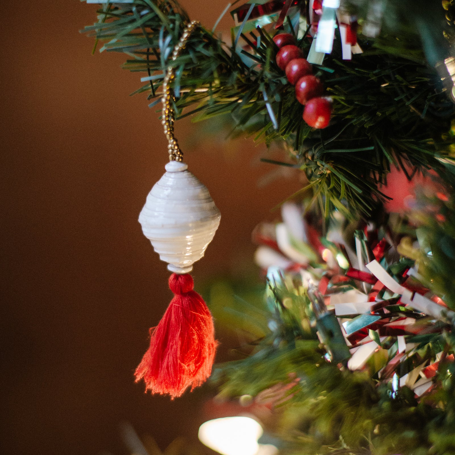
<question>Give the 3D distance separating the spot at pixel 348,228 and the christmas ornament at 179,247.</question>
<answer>8.1 centimeters.</answer>
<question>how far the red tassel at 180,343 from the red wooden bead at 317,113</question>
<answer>10.7 centimeters.</answer>
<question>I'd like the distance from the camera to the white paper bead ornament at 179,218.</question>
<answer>22.2 centimeters.</answer>
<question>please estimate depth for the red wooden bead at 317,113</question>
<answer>19.1 centimeters.</answer>
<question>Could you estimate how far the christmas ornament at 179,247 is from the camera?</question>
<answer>22.8 centimeters.</answer>
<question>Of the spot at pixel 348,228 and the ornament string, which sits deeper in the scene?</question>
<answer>The spot at pixel 348,228.</answer>
